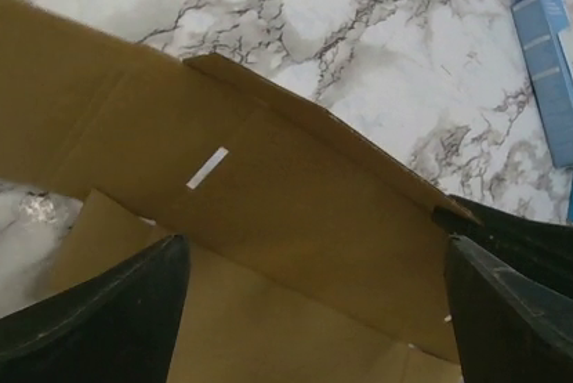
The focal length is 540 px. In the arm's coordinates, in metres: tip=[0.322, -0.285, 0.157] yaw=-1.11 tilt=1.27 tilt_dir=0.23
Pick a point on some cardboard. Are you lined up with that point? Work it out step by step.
Cardboard: at (316, 339)
Spot straight below the gripper: (154, 294)
Error right in the image ≈ 0.093 m
Error up in the image ≈ -0.019 m
Image right, in the arm's axes = (cos(yaw), sin(yaw)) = (cos(-1.11), sin(-1.11)) = (0.445, -0.896)
Image up, in the arm's axes = (-sin(yaw), cos(yaw)) = (0.896, 0.445)
Move = error right × image right + error up × image up = 0.093 × (0.445, -0.896) + (-0.019) × (0.896, 0.445) = (0.024, -0.092) m
Target = tip + move = (0.322, -0.285) + (0.024, -0.092) = (0.346, -0.377) m
Distance to move = √(0.024² + (-0.092)²) = 0.095 m
Lined up (within 0.02 m)? 0.095 ≥ 0.02, so no
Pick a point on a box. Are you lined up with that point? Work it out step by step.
Box: at (569, 118)
Spot straight below the gripper: (154, 294)
Error right in the image ≈ 0.339 m
Error up in the image ≈ 0.170 m
Image right, in the arm's axes = (cos(yaw), sin(yaw)) = (cos(-1.11), sin(-1.11)) = (0.445, -0.896)
Image up, in the arm's axes = (-sin(yaw), cos(yaw)) = (0.896, 0.445)
Move = error right × image right + error up × image up = 0.339 × (0.445, -0.896) + 0.170 × (0.896, 0.445) = (0.303, -0.228) m
Target = tip + move = (0.322, -0.285) + (0.303, -0.228) = (0.625, -0.513) m
Distance to move = √(0.303² + (-0.228)²) = 0.379 m
Lined up (within 0.02 m)? 0.379 ≥ 0.02, so no
